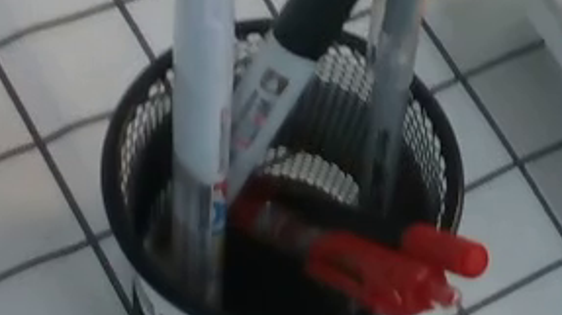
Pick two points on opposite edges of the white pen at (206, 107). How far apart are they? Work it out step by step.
Actual size ~ 1.3 cm
Edge pixels: (173, 106), (228, 108)
Size in pixels = sqrt((228 - 173)**2 + (108 - 106)**2) = 55 px
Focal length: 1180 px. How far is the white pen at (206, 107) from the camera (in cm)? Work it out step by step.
Distance from the camera = focal length * actual size / size in pixels = 1180 * 1.3 / 55 = 27.9 cm
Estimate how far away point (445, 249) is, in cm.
28.0
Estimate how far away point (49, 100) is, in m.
0.40
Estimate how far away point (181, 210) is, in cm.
31.5
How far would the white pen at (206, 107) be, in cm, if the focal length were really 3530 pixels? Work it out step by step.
Distance from the camera = focal length * actual size / size in pixels = 3530 * 1.3 / 55 = 83.4 cm
